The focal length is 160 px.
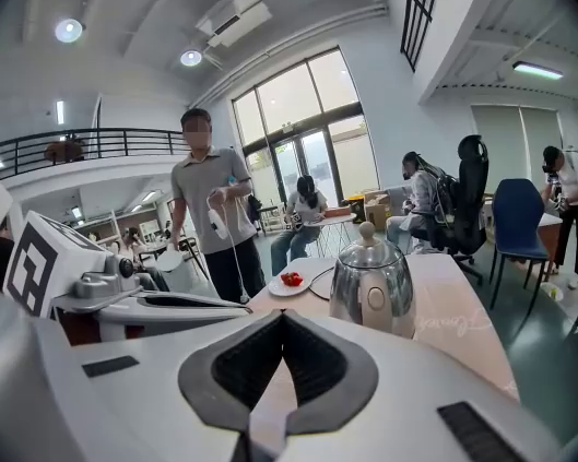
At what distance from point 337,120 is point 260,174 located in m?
2.52

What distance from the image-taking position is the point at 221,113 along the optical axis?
4.28 m

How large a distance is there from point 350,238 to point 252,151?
366.8 centimetres

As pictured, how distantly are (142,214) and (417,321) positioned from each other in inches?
317.10

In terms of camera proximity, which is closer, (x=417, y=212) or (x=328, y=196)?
(x=417, y=212)

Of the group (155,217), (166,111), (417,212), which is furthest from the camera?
(155,217)

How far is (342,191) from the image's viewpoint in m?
3.92

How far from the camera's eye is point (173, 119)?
3.72 m

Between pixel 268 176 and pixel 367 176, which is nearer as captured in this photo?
pixel 367 176

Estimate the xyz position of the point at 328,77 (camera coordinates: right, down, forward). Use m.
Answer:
(0.999, -3.776, 3.114)

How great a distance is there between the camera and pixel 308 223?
5.140ft

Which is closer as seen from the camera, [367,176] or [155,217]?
[367,176]

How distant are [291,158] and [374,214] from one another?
2.57 metres

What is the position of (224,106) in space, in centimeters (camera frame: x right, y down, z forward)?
(-197.6, -387.4, 417.4)

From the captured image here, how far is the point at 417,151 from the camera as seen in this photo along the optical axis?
271.3cm

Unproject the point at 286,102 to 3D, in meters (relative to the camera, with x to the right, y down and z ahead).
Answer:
(-0.035, -3.431, 3.720)

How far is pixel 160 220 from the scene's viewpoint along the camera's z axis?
236.48 inches

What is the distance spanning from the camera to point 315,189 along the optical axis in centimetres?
158.4

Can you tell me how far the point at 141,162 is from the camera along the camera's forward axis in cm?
292.1

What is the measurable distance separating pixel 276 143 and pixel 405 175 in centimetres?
364.8

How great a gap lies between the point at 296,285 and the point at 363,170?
383.6 centimetres

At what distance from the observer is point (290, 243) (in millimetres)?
1873

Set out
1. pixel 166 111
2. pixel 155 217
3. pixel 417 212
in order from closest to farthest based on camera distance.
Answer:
1. pixel 417 212
2. pixel 166 111
3. pixel 155 217
